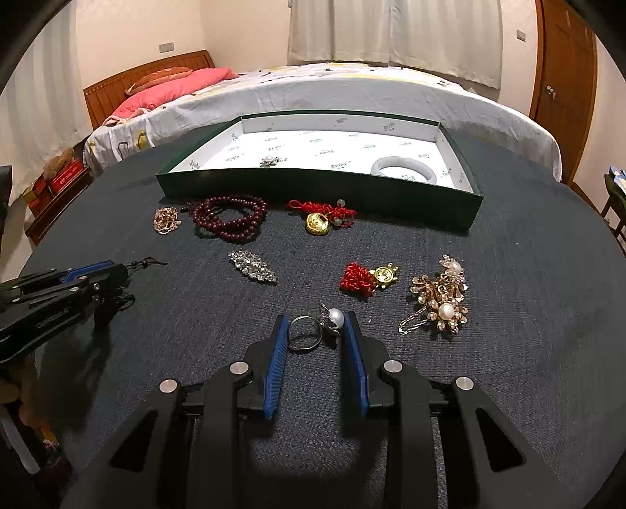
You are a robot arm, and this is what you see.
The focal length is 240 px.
### For a grab at the centre of this view, which way would the grab be too far relative to the gold pearl brooch located at [442, 301], left or right?
left

### Scanning the picture right to left like Arabic text, which would you reach first, the gold charm located at [323, 217] or the gold pearl brooch located at [442, 301]?
the gold pearl brooch

### If objects were handed over in order from the top of the image to the bottom, which of the gold charm located at [323, 217] or the gold pearl brooch located at [442, 301] would be handed over first?
the gold charm

